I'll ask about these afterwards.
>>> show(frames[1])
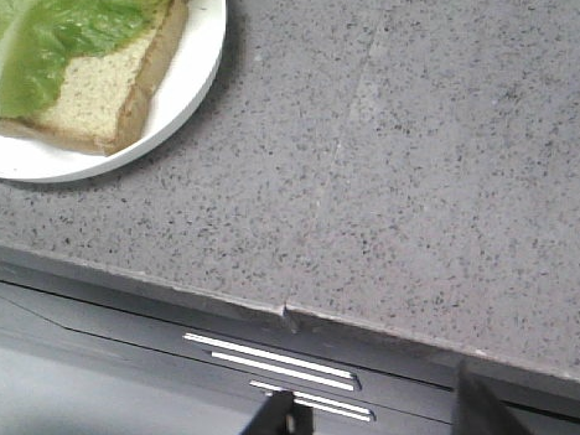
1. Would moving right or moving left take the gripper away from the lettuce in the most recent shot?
right
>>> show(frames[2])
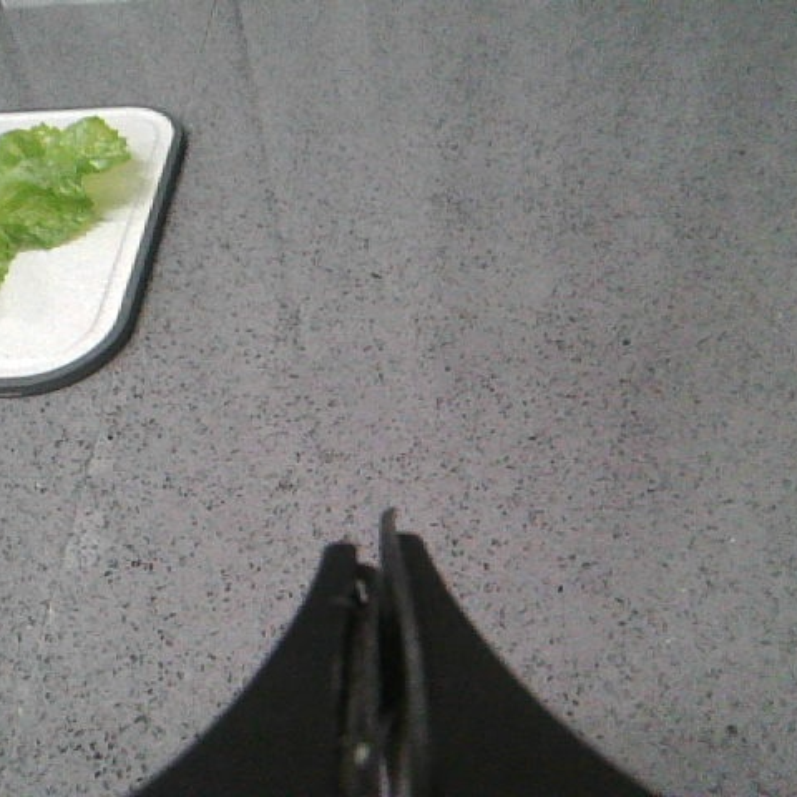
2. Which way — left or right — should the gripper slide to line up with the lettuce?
left
